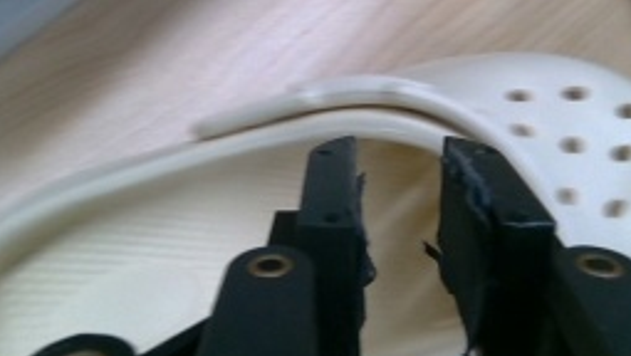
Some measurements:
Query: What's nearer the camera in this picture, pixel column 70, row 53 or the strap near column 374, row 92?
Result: The strap near column 374, row 92, by the look of it.
